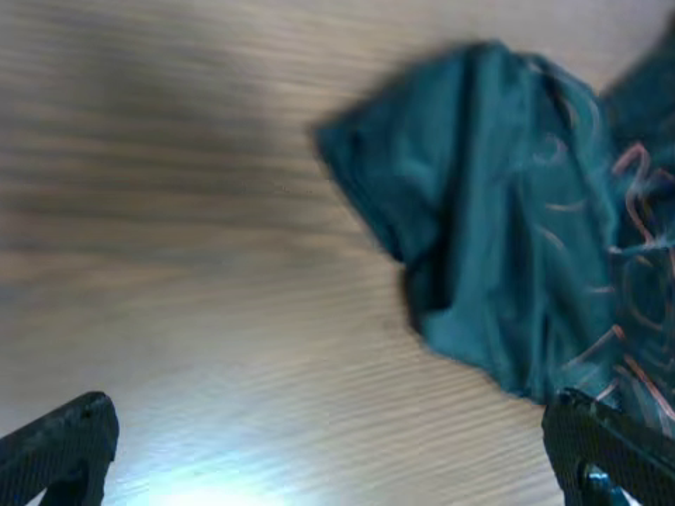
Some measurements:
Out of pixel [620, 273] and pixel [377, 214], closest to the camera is pixel [377, 214].
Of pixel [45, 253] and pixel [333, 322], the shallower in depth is pixel [45, 253].
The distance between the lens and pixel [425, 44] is 0.266 m.
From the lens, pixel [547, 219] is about 0.275 m away.
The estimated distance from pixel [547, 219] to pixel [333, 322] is 0.150 m.
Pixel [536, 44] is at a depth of 0.307 m.
